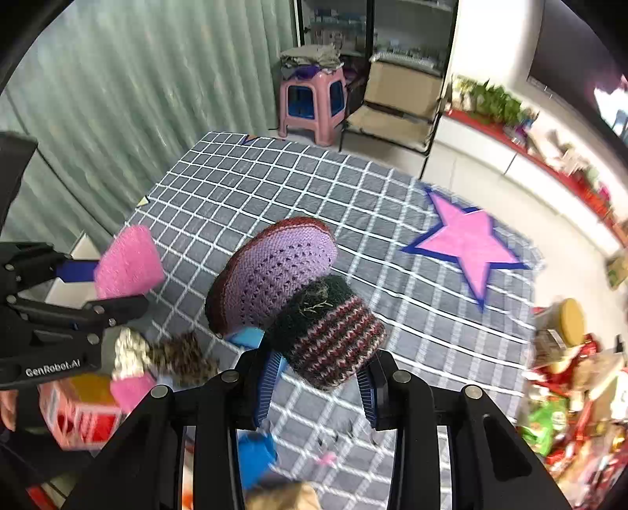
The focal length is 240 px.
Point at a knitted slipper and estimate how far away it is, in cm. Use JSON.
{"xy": [293, 252], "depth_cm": 9.0}
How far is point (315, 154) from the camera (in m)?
0.43
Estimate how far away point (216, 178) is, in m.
0.44
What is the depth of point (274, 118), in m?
1.35
